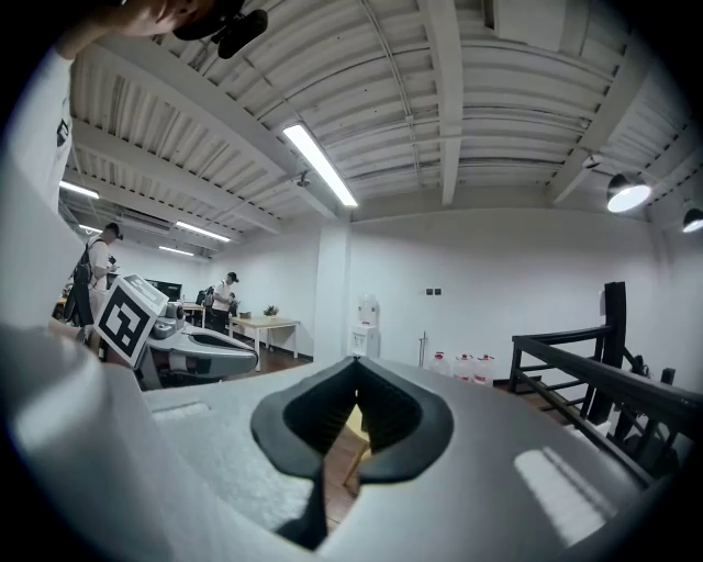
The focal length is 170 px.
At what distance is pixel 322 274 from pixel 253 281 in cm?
218.6

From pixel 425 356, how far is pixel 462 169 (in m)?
2.514

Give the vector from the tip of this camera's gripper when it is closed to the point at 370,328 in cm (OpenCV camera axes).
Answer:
(22.2, 68.0, 201.1)

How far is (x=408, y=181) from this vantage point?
85.06 inches

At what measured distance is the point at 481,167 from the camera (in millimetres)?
1588

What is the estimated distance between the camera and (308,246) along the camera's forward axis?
3.080 m

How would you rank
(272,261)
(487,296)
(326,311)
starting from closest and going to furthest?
(487,296) → (326,311) → (272,261)

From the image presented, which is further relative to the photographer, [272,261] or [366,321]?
[272,261]

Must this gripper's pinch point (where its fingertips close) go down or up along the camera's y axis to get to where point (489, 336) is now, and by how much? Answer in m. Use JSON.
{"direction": "down", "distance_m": 0.733}

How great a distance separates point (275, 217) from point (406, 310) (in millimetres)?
3148

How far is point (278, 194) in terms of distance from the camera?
2.540m

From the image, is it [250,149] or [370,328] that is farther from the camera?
[370,328]

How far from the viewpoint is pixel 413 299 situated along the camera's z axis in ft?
7.166

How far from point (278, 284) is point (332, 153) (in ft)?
8.599

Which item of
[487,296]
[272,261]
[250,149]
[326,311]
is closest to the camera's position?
[250,149]

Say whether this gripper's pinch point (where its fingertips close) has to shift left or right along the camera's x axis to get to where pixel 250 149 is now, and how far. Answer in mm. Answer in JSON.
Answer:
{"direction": "left", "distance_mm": 1071}

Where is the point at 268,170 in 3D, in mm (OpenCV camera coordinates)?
(-1014, -1218, 1633)

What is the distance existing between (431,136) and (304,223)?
2659 millimetres

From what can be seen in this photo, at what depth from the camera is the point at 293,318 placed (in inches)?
114.99

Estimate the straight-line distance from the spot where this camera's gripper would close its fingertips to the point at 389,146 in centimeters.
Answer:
210.4

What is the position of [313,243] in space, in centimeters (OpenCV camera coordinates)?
(-77.1, -57.8, 302.8)

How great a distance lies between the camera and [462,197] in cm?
202.7

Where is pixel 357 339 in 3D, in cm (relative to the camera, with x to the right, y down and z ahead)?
(4.1, 88.7, 211.8)

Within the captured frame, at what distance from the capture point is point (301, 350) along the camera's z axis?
2729 mm

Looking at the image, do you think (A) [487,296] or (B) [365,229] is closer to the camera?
(A) [487,296]

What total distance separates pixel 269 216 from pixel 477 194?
374.7 centimetres

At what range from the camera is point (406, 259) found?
2317 millimetres
